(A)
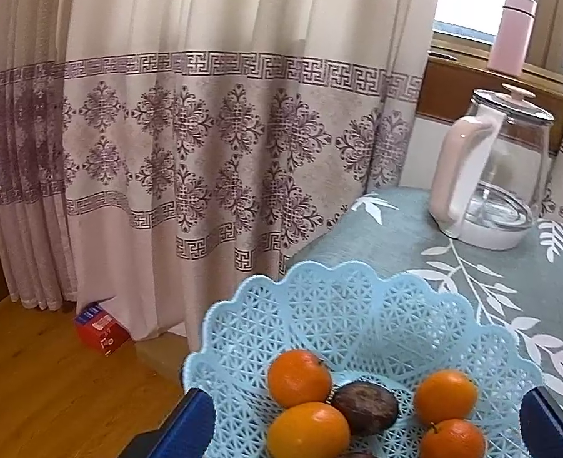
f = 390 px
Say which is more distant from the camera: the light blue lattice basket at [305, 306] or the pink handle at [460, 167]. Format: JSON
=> {"result": "pink handle"}
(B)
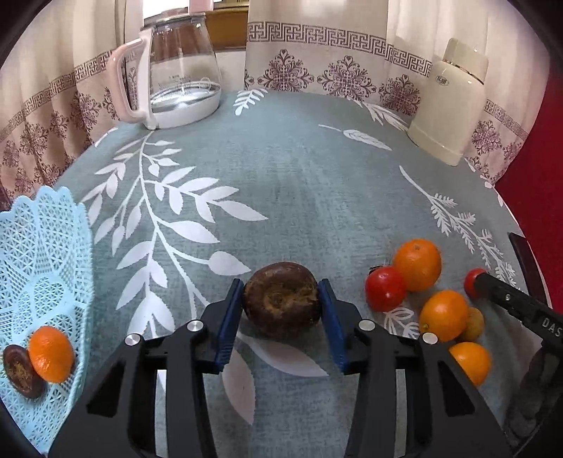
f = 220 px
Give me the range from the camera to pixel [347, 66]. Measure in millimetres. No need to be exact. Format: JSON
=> {"result_mm": 390}
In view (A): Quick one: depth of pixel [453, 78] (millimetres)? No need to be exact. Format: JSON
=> {"result_mm": 599}
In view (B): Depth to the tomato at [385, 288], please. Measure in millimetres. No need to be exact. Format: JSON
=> {"result_mm": 119}
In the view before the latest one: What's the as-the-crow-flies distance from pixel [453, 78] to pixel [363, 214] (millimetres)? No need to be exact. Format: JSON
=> {"result_mm": 340}
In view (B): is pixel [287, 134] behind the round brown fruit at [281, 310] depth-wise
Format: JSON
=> {"result": true}
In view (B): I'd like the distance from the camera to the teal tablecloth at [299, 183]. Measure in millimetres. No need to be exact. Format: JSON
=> {"result_mm": 203}
